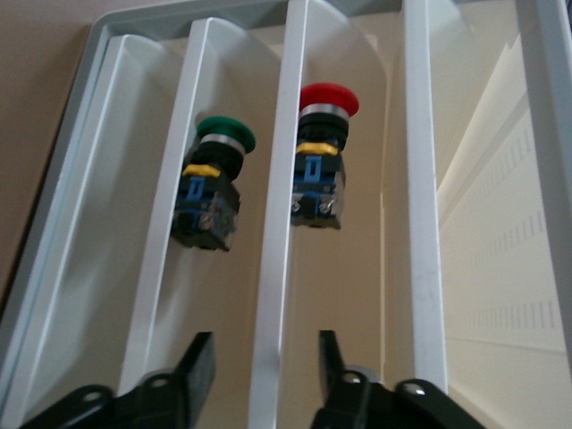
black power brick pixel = not visible
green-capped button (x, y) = (225, 138)
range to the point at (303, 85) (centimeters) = 21
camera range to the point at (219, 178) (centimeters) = 19
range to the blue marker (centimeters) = no blue marker in view
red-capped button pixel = (326, 100)
